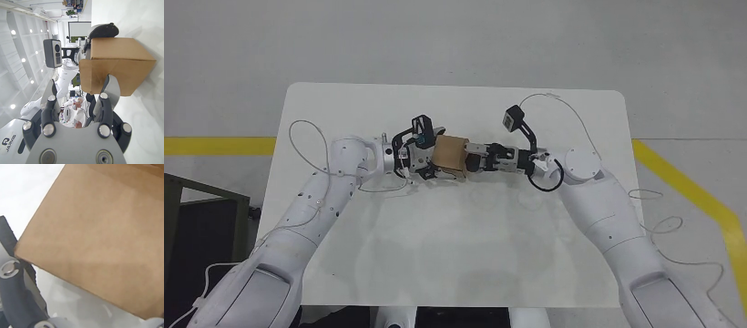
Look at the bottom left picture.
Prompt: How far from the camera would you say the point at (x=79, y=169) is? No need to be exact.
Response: 0.11 meters

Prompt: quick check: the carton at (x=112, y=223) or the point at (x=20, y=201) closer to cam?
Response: The carton at (x=112, y=223)

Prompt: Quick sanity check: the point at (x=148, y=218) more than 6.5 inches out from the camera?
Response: No

